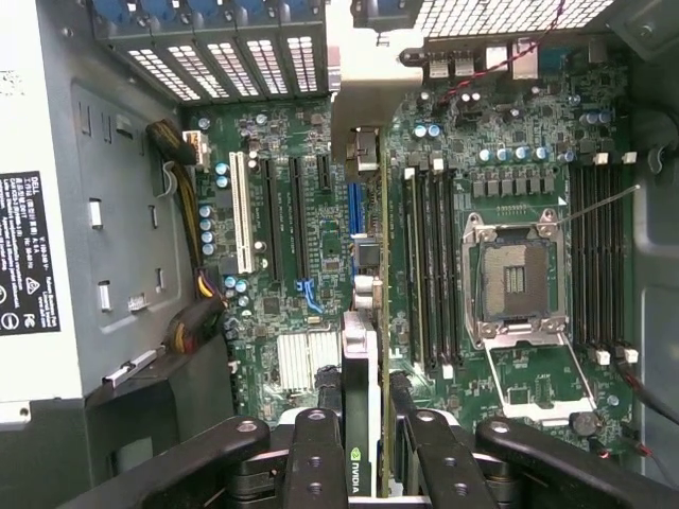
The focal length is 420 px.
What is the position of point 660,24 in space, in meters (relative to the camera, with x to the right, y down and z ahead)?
(0.178, -0.130, 0.229)

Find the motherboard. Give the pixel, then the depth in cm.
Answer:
(276, 308), 31.2 cm

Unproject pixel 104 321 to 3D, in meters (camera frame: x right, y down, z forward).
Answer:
(-0.108, 0.029, 0.191)

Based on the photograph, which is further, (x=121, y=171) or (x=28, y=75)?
(x=121, y=171)

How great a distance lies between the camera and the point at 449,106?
30.2 centimetres

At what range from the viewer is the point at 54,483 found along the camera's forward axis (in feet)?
0.560

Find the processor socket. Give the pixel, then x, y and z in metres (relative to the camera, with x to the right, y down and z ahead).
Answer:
(514, 277), at (0.131, 0.013, 0.310)

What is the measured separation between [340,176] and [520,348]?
0.188 metres

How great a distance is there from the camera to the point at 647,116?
0.949ft

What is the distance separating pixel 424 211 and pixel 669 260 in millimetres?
168

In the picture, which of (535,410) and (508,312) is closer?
(535,410)

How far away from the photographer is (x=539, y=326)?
0.310m

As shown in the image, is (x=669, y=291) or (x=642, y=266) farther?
(x=642, y=266)

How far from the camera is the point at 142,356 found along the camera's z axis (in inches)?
8.68

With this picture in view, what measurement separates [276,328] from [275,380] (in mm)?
40

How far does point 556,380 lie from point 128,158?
33.1 centimetres

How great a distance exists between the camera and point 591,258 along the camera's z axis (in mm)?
307

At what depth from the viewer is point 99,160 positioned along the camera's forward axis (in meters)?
0.195

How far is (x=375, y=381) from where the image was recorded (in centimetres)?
13.0

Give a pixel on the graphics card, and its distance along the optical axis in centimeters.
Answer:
(360, 350), 13.4 centimeters
